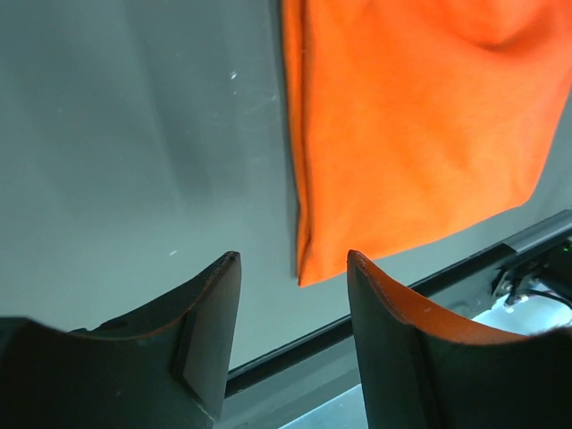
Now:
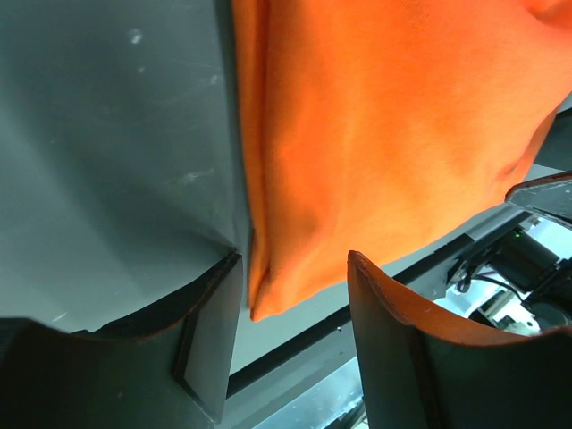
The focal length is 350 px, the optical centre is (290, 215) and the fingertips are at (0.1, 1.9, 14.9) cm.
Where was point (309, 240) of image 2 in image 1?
[340, 216]
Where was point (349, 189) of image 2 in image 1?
[367, 175]
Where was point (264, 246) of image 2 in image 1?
[305, 214]
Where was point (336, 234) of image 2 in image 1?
[361, 214]
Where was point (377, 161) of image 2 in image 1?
[385, 154]
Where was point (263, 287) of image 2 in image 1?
[307, 254]
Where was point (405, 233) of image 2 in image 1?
[424, 221]
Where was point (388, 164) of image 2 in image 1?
[394, 157]
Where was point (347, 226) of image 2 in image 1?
[370, 208]
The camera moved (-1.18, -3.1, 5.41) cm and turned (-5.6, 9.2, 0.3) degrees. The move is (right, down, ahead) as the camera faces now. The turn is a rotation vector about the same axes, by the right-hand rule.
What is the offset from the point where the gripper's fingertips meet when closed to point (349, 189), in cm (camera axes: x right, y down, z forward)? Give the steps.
Match in image 1: (367, 175)
Lens distortion: small
Corrected for the turn = (367, 175) rotated by (5.6, -9.2, -0.3) degrees = (310, 141)
Disparity in y = 141 - 189 = -48 px
Pixels from centre = 141 - 215 = -74 px
Depth = (focal length * move down - pixels from centre * move ahead) / disparity = (350 * (-3.1) - (-74) * 5.41) / (-48) = (-1085 - (-400.34)) / (-48) = -684.66 / (-48) = 14.3 cm
Right of the camera = (x - centre x) * depth / focal length = (349 - 290) * 14.3 / 350 = 2.4 cm
Down from the camera = (y - centre y) * depth / focal length = (189 - 215) * 14.3 / 350 = -1.1 cm
From the fingertips = (right, down, depth) - fingertips = (2.4, -1.1, 14.3) - (0.1, 1.9, 14.9) = (2.3, -3.0, -0.6) cm
Between the fingers? no
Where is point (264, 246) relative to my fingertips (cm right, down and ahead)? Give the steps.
Match in image 1: (305, 214)
Lens distortion: small
Corrected for the turn = (305, 214) rotated by (5.6, -9.2, -0.3) degrees = (248, 180)
Disparity in y = 180 - 246 = -66 px
Pixels from centre = 180 - 215 = -35 px
Depth = (focal length * move down - pixels from centre * move ahead) / disparity = (350 * (-3.1) - (-35) * 5.41) / (-66) = (-1085 - (-189.35)) / (-66) = -895.65 / (-66) = 13.6 cm
Right of the camera = (x - centre x) * depth / focal length = (264 - 290) * 13.6 / 350 = -1.0 cm
Down from the camera = (y - centre y) * depth / focal length = (246 - 215) * 13.6 / 350 = 1.2 cm
From the fingertips = (right, down, depth) - fingertips = (-1.0, 1.2, 13.6) - (0.1, 1.9, 14.9) = (-1.1, -0.7, -1.3) cm
Between the fingers? maybe
